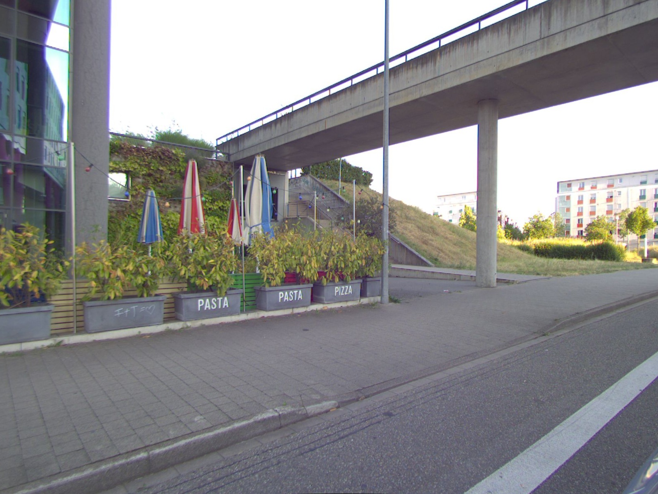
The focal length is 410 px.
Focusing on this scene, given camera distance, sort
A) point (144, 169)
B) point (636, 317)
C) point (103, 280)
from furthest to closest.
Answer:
point (144, 169), point (636, 317), point (103, 280)

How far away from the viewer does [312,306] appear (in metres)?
8.00

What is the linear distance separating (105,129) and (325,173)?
69.9 feet

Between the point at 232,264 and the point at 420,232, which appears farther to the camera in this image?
the point at 420,232

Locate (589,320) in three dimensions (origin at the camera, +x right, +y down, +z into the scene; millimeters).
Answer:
(4930, 1333, 7517)

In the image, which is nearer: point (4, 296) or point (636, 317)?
point (4, 296)

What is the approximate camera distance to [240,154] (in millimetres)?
21294

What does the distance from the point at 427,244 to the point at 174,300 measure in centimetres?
1758

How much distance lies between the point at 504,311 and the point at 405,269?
907 centimetres

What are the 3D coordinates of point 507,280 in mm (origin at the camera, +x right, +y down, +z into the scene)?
(5998, 1059, 13435)

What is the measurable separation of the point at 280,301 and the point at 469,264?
15.1 m

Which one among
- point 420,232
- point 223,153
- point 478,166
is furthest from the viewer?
point 420,232

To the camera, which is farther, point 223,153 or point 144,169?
point 223,153

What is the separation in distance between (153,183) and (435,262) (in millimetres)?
14044

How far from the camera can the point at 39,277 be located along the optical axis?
5348 mm

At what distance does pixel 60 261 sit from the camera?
538cm

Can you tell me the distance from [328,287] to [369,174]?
24.5 metres

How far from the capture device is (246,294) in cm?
761

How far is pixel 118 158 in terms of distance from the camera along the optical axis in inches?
726

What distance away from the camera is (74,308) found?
228 inches

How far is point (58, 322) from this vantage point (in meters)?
5.78

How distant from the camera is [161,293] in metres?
6.51

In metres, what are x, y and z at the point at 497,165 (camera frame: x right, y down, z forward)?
(5.11, -2.38, 12.14)
